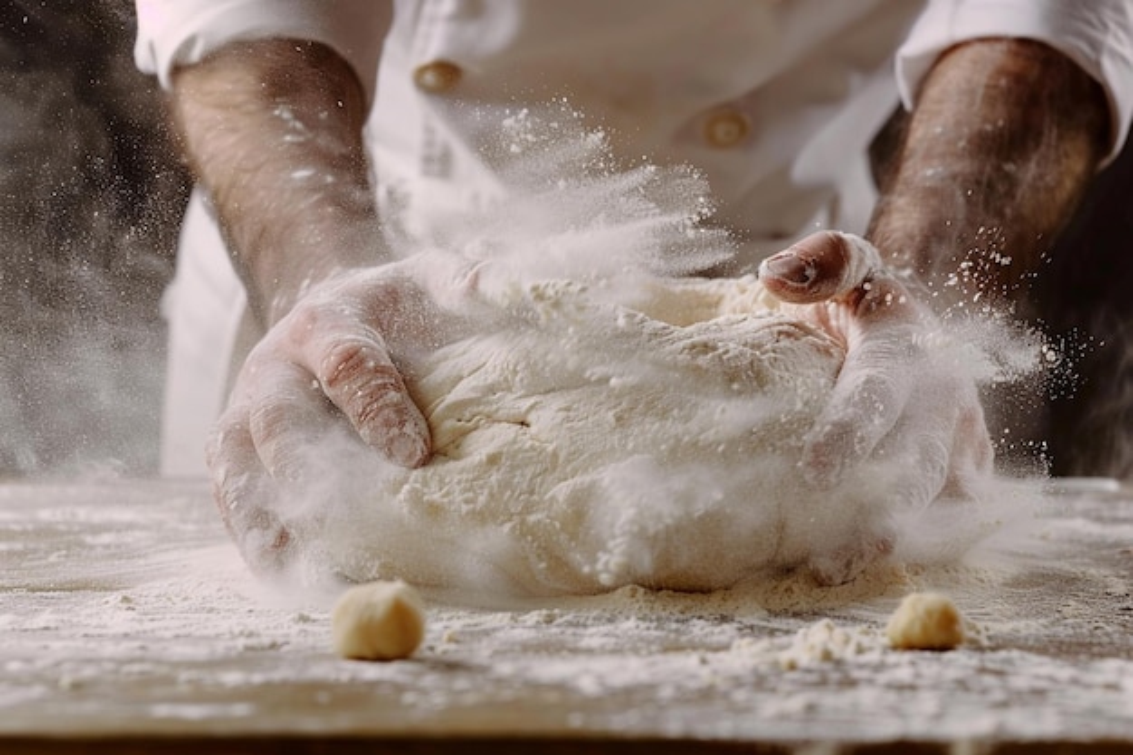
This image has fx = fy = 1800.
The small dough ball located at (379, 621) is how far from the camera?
64.3 cm
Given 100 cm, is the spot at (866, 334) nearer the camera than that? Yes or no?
yes
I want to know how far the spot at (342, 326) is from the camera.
77.1 cm
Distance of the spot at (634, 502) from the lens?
72.7 cm
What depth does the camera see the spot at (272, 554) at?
77.6 cm
